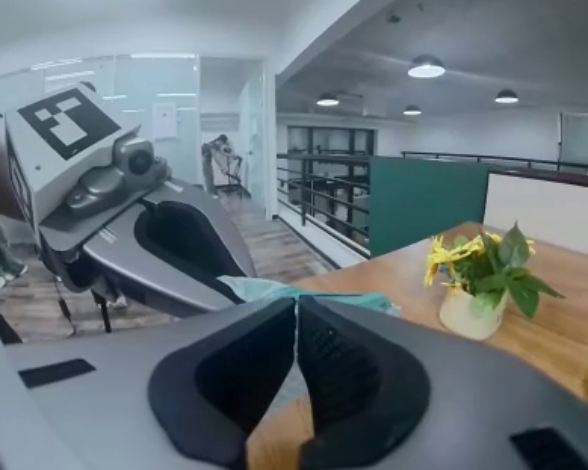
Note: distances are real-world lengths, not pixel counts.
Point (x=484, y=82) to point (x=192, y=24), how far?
559.9cm.
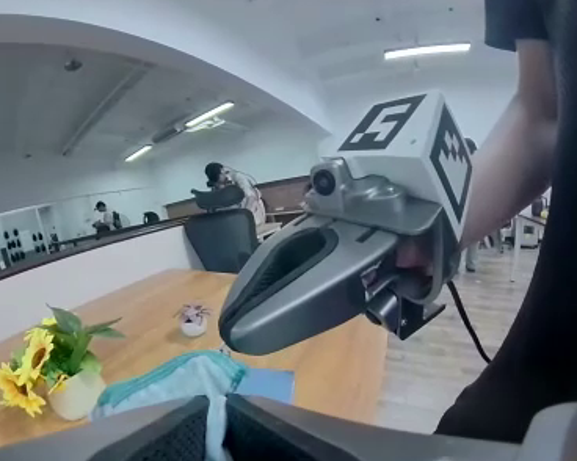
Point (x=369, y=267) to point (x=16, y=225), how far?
642.8cm.
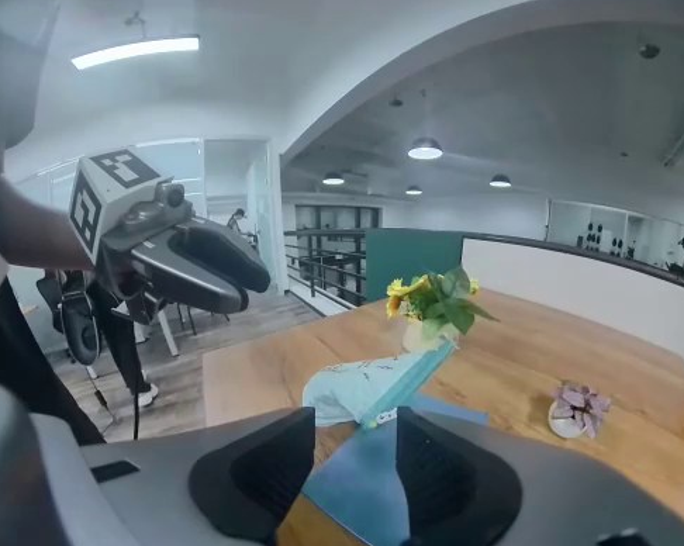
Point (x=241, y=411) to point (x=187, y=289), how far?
24.4cm.
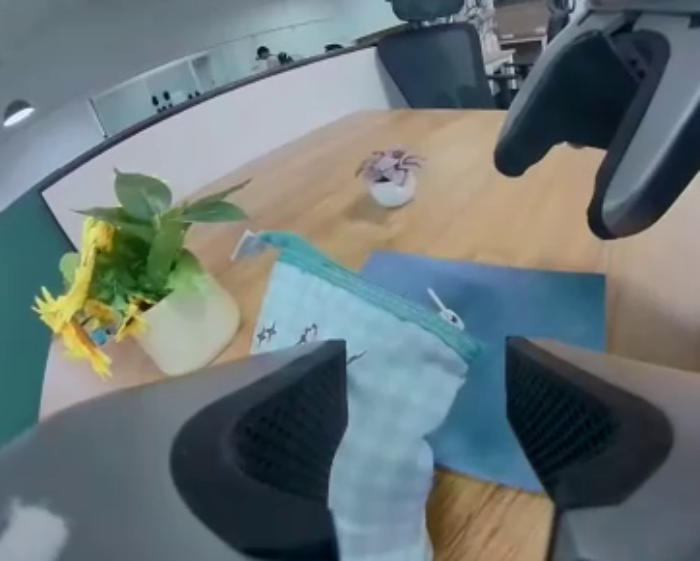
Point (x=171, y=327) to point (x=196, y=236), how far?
32.2cm.
